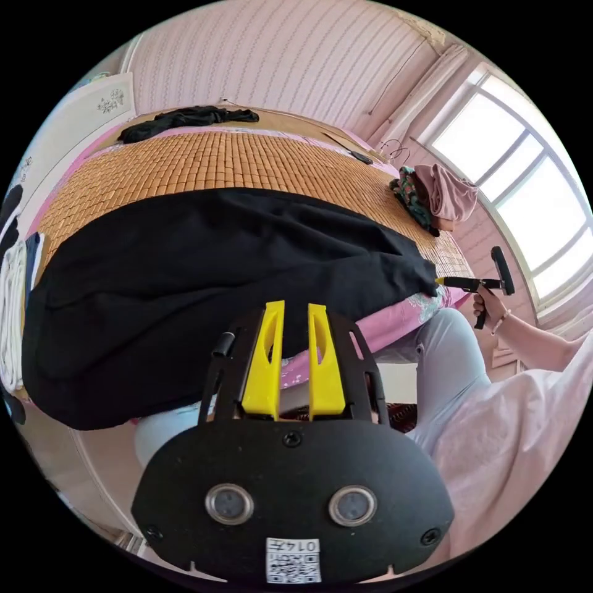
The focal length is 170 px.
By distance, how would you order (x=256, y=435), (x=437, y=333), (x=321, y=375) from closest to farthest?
(x=256, y=435) → (x=321, y=375) → (x=437, y=333)

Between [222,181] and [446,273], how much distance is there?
896 millimetres

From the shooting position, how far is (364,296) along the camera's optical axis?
1.088 ft

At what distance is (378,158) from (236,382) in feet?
5.742

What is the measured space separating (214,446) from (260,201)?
0.416 meters

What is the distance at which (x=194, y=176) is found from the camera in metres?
0.339

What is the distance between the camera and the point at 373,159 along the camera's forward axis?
3.297 ft

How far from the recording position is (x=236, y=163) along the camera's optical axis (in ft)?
1.368

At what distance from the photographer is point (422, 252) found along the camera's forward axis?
563 millimetres

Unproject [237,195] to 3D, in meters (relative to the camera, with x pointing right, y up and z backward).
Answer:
(-0.134, 0.238, -0.332)

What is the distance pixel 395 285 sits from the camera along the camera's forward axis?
38.3 cm

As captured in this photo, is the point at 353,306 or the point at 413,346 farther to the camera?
the point at 413,346

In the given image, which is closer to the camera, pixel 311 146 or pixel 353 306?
pixel 353 306

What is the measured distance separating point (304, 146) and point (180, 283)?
34.50 inches

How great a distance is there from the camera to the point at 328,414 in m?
0.060

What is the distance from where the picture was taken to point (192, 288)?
23.8 cm

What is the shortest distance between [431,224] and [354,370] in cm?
91.5

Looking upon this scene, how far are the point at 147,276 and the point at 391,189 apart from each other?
1.097 meters

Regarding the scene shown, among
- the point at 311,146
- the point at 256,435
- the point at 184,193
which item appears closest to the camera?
the point at 256,435

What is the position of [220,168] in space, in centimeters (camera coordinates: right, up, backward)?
(-22.1, 38.3, -38.3)

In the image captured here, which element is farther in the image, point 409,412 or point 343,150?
point 343,150

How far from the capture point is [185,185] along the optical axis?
0.321 m

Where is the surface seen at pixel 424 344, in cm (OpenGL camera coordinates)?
(38.9, -12.9, -44.5)
